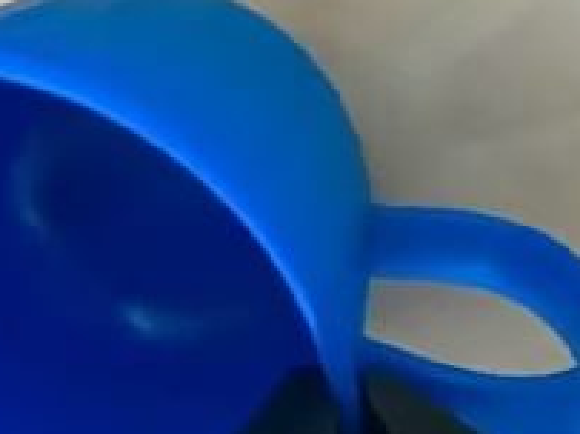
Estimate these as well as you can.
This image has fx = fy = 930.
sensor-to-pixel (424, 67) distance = 178 mm
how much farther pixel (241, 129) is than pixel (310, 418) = 21 mm
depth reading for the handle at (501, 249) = 143 mm
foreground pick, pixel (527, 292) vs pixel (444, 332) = pixel (527, 292)
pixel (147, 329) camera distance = 171 mm
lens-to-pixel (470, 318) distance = 177 mm
